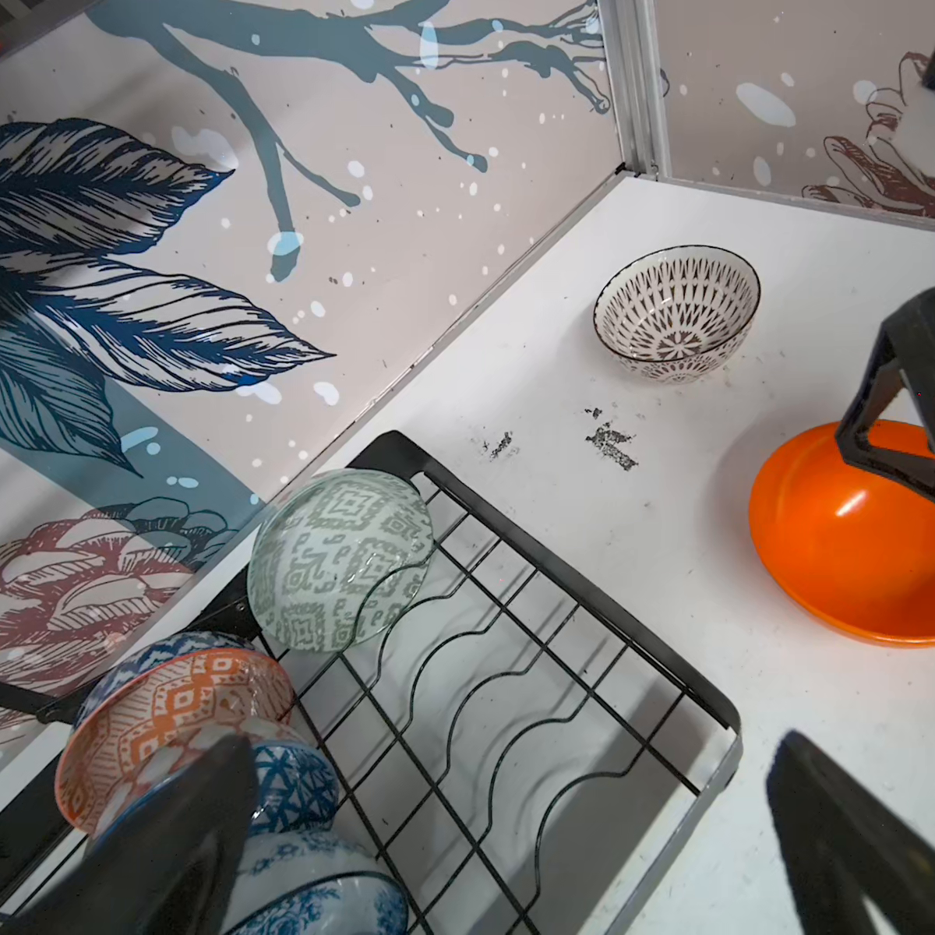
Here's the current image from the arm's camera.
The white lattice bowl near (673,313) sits 392 millimetres from the gripper's fingertips.
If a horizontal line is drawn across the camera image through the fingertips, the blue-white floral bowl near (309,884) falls below it.
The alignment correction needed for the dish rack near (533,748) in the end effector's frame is 17 millimetres right and 182 millimetres down.
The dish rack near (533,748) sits 227 millimetres from the gripper's fingertips.
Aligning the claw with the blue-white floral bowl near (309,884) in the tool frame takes 74 millimetres left and 141 millimetres down.
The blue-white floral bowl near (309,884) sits 167 millimetres from the gripper's fingertips.
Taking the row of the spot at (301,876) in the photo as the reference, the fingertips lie above it.
